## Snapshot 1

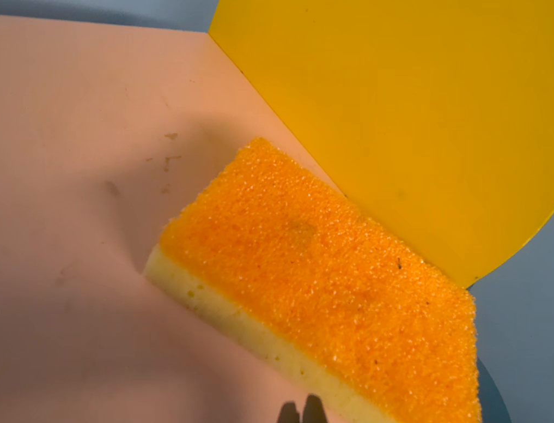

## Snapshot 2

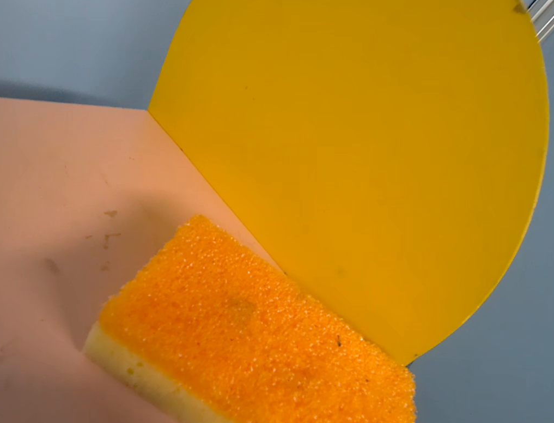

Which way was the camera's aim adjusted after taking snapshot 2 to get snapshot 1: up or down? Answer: Down.
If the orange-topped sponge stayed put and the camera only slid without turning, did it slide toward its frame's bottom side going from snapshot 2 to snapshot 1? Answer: Yes.
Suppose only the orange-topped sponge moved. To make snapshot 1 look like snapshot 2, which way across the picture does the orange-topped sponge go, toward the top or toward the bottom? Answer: Toward the bottom.
